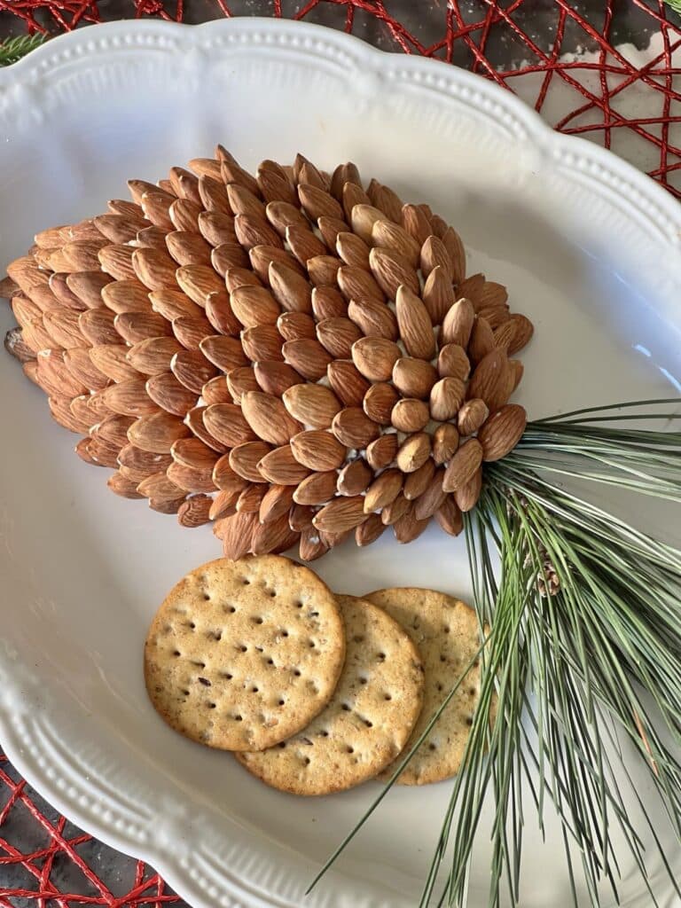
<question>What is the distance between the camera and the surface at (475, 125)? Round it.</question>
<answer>44 cm</answer>
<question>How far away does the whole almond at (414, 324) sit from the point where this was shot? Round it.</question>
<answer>38 cm</answer>
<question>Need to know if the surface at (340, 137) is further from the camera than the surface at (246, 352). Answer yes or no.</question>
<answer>yes</answer>
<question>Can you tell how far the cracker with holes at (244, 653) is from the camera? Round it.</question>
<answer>43 cm</answer>
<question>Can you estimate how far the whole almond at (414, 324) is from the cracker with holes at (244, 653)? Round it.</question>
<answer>12 cm</answer>
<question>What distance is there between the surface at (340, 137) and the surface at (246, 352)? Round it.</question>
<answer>11 cm</answer>
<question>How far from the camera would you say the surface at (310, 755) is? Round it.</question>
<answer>42 cm</answer>
